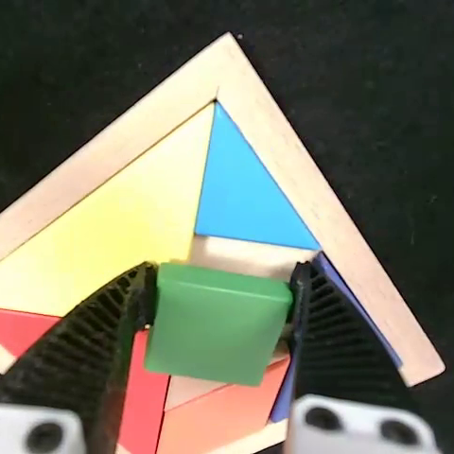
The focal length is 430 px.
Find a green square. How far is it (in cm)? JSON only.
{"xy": [217, 327], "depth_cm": 12.4}
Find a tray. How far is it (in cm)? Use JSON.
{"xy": [271, 104], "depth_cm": 11.0}
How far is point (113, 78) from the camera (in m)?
0.11
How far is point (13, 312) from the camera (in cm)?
13.8
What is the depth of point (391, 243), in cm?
13.1
